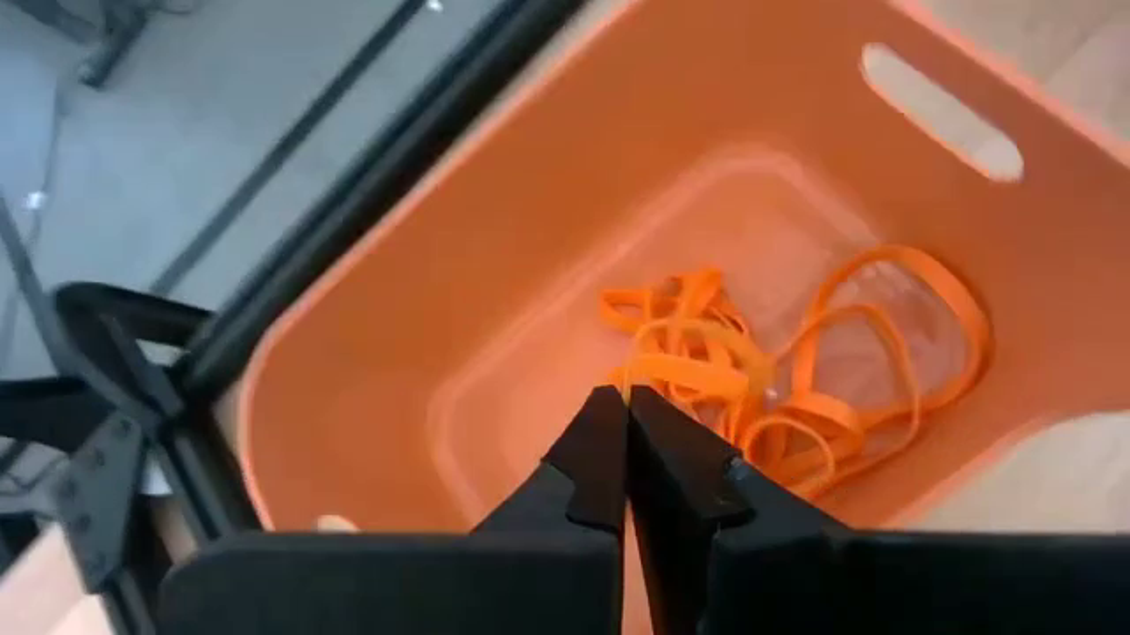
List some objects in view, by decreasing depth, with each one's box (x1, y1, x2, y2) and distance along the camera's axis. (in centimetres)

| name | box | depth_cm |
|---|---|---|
| black metal frame | [0, 0, 583, 633] | 26.1 |
| orange plastic bin | [238, 0, 1130, 531] | 21.7 |
| orange ribbon | [600, 245, 991, 499] | 19.0 |

